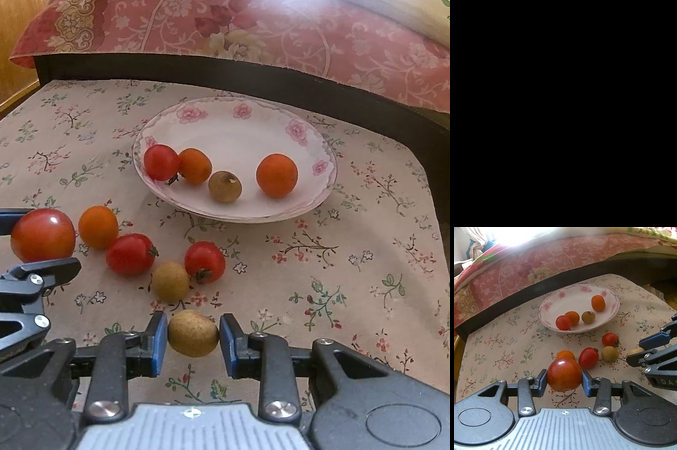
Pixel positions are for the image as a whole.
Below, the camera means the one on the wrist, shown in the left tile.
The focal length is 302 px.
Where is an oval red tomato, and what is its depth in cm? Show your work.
Position in the image: (131, 254)
Opposite edges: (124, 235), (137, 275)
Apparent span = sqrt((137 - 124)^2 + (275 - 235)^2) = 42 px
Physical span: about 2.9 cm
Distance from the camera = focal length * physical span / apparent span = 302 * 2.9 / 42 = 20.9 cm
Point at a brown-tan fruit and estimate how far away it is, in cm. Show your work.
Position in the image: (225, 186)
Opposite edges: (211, 175), (236, 199)
Apparent span = sqrt((236 - 211)^2 + (199 - 175)^2) = 35 px
Physical span: about 2.8 cm
Distance from the camera = focal length * physical span / apparent span = 302 * 2.8 / 35 = 24.2 cm
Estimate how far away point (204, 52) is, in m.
0.333
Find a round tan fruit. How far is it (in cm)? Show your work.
Position in the image: (171, 281)
Opposite edges: (168, 303), (172, 262)
Apparent span = sqrt((172 - 168)^2 + (303 - 262)^2) = 41 px
Physical span: about 2.8 cm
Distance from the camera = focal length * physical span / apparent span = 302 * 2.8 / 41 = 20.6 cm
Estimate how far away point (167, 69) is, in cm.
37.0
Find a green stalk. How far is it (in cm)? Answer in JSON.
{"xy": [204, 275], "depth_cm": 19.7}
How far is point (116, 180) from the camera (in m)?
0.276
